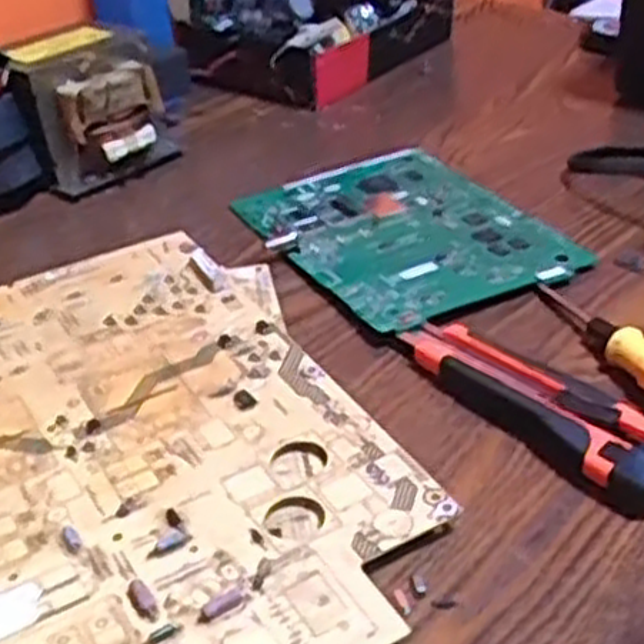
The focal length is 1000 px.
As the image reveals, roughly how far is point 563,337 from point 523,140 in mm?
246

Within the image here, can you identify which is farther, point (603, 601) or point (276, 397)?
point (276, 397)

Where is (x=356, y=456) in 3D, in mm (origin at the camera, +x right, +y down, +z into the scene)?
(15, 57, 422)

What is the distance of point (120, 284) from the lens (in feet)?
1.80

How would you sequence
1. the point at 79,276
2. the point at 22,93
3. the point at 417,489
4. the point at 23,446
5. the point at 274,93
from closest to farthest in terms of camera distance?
the point at 417,489
the point at 23,446
the point at 79,276
the point at 22,93
the point at 274,93

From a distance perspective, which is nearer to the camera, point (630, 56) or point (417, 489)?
point (417, 489)

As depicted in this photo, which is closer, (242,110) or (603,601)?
(603,601)

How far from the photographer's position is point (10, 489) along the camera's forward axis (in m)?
0.42

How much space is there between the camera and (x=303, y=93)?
766 mm

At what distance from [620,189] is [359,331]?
20.5 centimetres

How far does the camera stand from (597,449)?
409 mm

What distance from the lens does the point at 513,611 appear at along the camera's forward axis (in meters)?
0.36

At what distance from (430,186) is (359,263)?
4.19 inches

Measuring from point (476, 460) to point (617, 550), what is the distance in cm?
7.4

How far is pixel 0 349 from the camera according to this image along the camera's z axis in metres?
0.50

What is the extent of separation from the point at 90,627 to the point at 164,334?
0.18 m

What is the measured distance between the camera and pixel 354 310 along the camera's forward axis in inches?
20.73

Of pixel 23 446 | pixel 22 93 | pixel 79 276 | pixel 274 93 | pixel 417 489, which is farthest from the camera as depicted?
pixel 274 93

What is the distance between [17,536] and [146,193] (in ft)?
1.06

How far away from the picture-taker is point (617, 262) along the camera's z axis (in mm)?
556

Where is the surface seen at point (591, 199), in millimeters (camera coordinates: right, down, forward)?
(167, -76, 615)

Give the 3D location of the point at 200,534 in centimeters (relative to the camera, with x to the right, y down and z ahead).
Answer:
(-4.7, 8.3, 39.0)

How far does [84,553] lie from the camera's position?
38.6 centimetres
